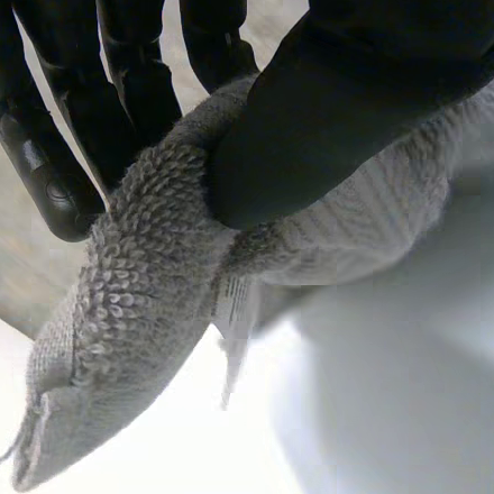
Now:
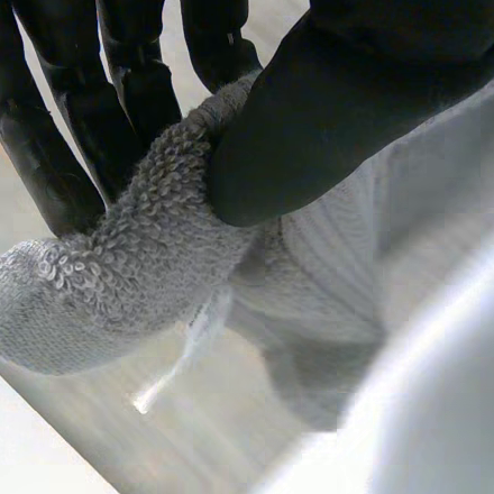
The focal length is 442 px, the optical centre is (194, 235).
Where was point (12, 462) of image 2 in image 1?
out of view
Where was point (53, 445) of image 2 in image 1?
out of view
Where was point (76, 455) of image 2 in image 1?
out of view
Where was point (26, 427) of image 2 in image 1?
out of view
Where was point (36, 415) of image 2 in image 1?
out of view
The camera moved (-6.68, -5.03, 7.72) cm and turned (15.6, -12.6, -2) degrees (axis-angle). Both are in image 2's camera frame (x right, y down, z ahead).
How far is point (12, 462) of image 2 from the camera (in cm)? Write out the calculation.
Same point in image 1: out of view, so can't triangulate
Estimated depth: about 48.8 cm
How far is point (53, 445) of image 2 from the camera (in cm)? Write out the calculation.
Same point in image 1: out of view, so can't triangulate
Estimated depth: about 55.8 cm
